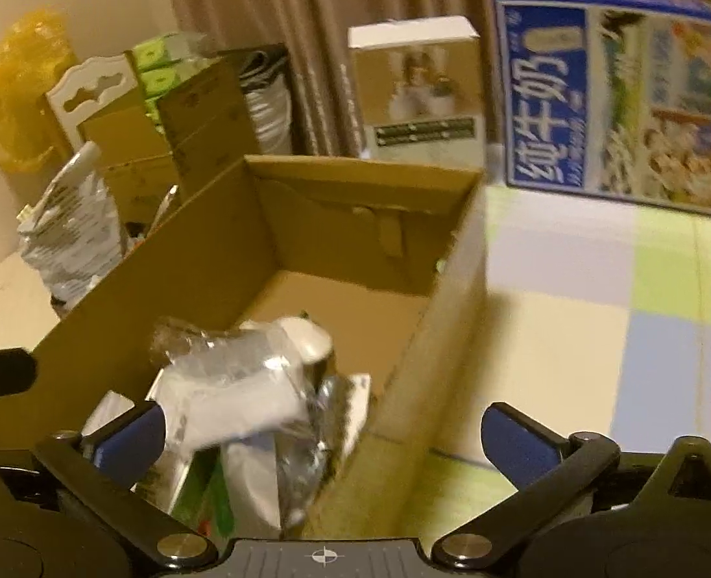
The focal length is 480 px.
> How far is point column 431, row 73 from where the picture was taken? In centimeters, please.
approximately 45.0 centimeters
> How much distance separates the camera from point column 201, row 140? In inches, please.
approximately 42.6 inches
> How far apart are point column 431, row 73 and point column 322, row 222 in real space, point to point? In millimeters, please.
approximately 196 millimeters
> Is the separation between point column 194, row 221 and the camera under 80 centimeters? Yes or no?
yes
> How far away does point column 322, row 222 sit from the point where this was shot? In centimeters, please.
approximately 40.8 centimeters
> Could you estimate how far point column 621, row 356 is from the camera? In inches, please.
approximately 13.1 inches
